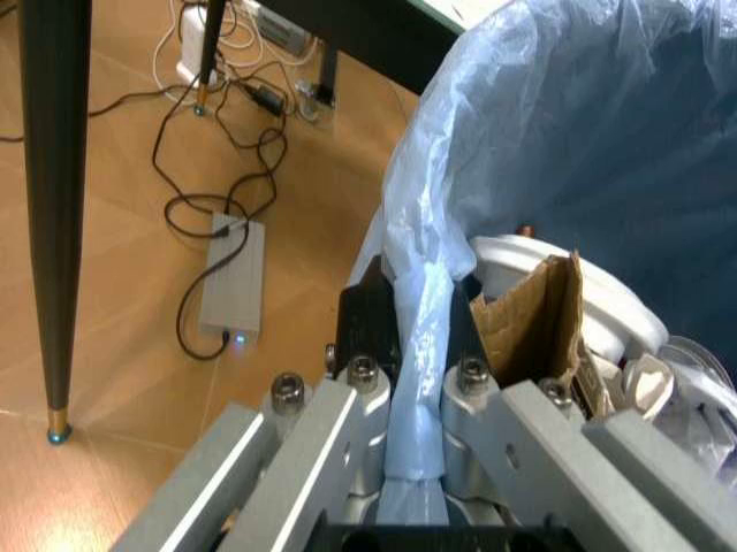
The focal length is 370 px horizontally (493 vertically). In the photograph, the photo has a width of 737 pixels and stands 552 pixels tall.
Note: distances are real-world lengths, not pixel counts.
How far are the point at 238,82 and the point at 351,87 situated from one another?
46.7 centimetres

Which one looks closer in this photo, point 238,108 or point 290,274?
point 290,274

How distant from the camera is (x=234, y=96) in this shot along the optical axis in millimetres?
1203

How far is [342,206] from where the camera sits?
1190mm

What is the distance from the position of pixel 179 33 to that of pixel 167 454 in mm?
1038

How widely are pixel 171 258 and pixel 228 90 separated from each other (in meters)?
0.537

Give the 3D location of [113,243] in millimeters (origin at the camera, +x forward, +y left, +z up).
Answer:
(833, 570, 63)

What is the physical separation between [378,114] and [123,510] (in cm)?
127.2

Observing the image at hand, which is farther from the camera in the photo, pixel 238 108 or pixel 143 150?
pixel 238 108

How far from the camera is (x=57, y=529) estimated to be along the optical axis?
59.2 centimetres

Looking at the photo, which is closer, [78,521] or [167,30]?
[78,521]

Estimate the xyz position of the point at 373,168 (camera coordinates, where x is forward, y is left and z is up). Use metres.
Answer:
(1.346, -0.030, 0.303)

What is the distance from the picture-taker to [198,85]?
1.056 metres

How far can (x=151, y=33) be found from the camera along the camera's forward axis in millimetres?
1168

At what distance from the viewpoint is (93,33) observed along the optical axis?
1074mm

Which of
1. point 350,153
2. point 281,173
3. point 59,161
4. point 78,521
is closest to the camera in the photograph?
point 59,161

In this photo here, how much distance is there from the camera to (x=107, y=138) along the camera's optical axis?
0.942 metres

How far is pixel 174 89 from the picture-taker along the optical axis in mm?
1107

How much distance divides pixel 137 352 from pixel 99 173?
15.02 inches

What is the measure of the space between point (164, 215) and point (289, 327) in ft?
1.225

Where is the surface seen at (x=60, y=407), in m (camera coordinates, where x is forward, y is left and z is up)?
(0.583, 0.483, -0.151)

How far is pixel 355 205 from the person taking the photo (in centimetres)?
122.0

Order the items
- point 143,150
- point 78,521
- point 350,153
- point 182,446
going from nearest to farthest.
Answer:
point 78,521 < point 182,446 < point 143,150 < point 350,153
